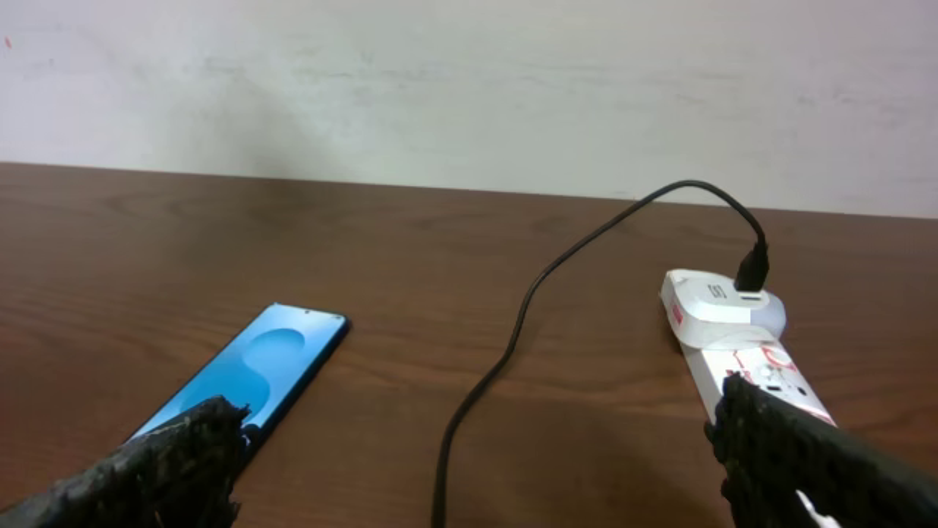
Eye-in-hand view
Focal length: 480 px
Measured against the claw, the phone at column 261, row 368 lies left.
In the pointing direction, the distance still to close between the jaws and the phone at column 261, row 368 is 19.2 centimetres.
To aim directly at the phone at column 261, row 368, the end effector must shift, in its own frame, down.
